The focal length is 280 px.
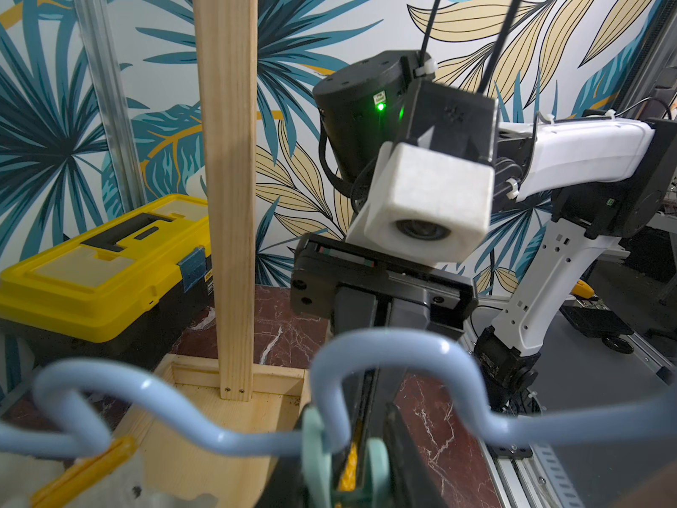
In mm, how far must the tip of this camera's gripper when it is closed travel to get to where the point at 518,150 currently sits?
255

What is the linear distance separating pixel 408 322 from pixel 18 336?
546 millimetres

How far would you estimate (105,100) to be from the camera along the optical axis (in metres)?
0.56

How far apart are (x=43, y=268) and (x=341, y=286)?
47.4 cm

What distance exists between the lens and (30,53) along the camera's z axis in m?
0.44

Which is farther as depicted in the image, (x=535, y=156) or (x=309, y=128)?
(x=309, y=128)

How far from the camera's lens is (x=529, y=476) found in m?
0.43

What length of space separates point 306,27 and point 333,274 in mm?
550

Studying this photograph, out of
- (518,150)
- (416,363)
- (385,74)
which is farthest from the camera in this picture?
(518,150)

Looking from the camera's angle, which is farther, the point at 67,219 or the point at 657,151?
the point at 67,219

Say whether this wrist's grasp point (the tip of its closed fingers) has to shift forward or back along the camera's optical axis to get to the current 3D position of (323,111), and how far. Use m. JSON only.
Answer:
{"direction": "forward", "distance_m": 0.077}

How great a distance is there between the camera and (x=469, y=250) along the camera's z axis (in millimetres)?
85

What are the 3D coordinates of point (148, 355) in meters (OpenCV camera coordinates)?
(-0.300, 0.150, 0.463)

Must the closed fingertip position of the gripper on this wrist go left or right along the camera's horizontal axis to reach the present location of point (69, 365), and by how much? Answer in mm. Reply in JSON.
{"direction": "left", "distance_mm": 52}

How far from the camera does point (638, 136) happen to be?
0.29m

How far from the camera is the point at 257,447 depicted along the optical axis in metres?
0.06

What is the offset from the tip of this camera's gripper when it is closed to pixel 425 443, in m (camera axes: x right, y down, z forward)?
(0.136, 0.234, 0.356)

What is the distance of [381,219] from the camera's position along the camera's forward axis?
0.08 meters

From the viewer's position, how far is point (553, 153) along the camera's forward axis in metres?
0.27

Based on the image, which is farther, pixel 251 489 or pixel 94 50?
pixel 94 50

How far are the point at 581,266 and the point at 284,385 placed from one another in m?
0.47

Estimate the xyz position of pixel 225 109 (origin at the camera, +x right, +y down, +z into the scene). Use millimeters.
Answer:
(-101, -122, 258)

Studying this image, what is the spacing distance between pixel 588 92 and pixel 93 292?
92.2 cm

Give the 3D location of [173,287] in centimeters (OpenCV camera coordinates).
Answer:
(-27.0, 5.2, 47.9)

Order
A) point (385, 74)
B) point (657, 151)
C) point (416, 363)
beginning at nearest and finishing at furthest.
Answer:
1. point (416, 363)
2. point (385, 74)
3. point (657, 151)

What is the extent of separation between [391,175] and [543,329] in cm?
46.9

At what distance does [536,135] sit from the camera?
0.832 ft
